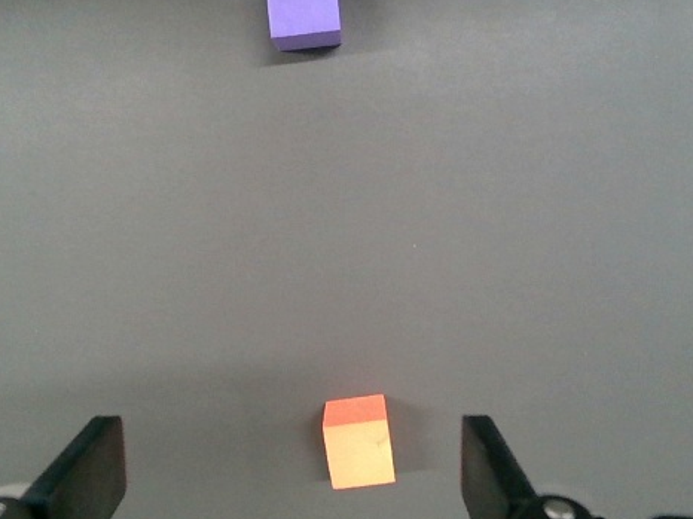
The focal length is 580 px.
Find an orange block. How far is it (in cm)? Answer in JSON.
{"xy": [356, 434], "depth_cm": 53.6}
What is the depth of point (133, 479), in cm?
61.7
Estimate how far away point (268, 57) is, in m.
0.560
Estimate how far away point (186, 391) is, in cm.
60.2
